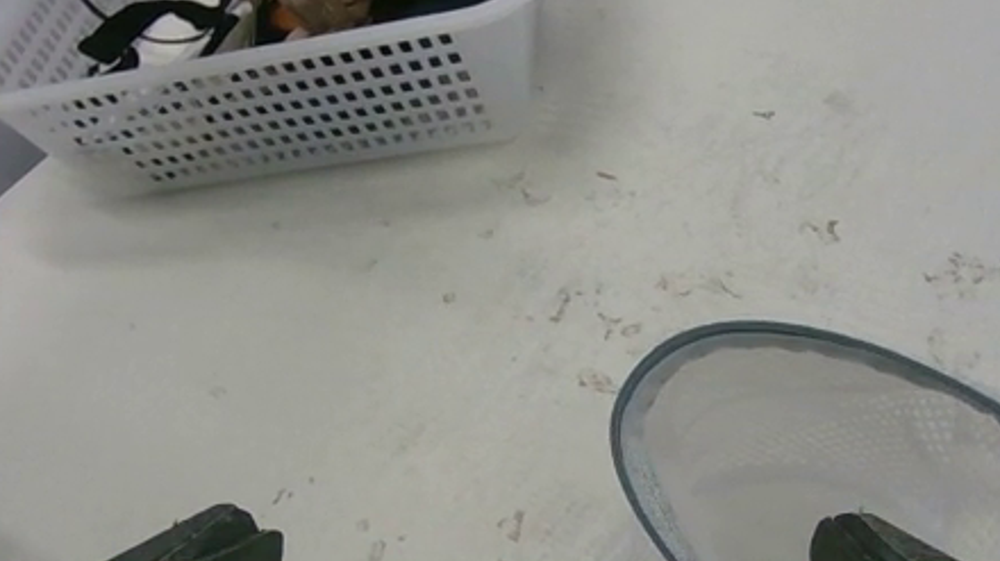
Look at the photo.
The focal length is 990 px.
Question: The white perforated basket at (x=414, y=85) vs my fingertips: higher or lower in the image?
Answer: Higher

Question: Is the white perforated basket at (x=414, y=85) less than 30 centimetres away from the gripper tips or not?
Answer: No

